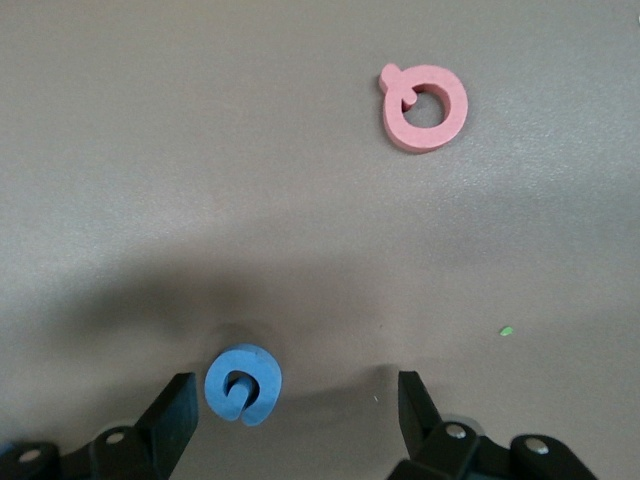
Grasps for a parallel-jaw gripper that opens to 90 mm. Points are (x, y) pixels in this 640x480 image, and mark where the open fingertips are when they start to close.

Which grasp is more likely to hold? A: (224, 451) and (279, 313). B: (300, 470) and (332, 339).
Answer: A

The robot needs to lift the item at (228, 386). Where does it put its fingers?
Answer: [[197, 343], [295, 419]]

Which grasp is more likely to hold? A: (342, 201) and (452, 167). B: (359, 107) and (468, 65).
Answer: B

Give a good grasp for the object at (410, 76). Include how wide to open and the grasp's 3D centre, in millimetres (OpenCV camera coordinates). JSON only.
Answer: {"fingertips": [[356, 115], [487, 101]], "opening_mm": 52, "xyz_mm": [40, -54, 156]}

